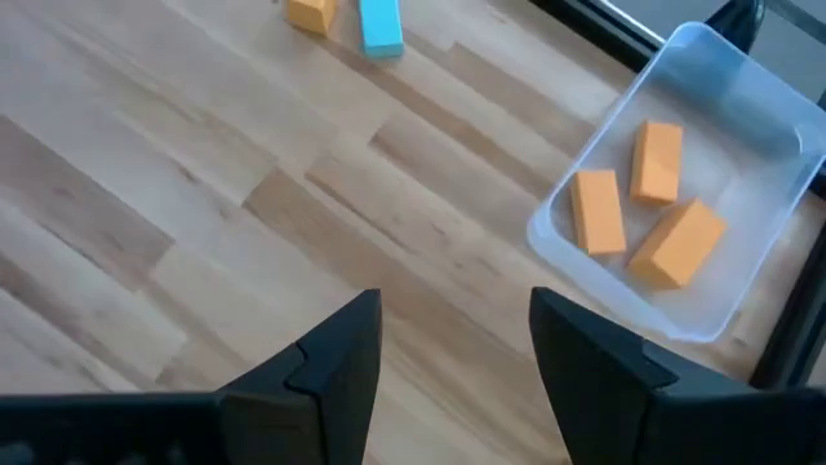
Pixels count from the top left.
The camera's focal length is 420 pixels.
Say whether the orange block at (678, 244) is left of the gripper. Write 1 for yes and 0 for no. Answer: 0
Say whether the plain tan block at (658, 147) is left of the gripper. Write 1 for yes and 0 for no. Answer: 0
Approach-axis distance from fingertips to the plain tan block at (658, 147), please. Use centimeters. Leave out the unit. Answer: 22.4
If the end effector travels 9 centimeters straight along where it's pointed, does it stop short of the orange block at (678, 244)? Write 1 for yes and 0 for no. Answer: 1
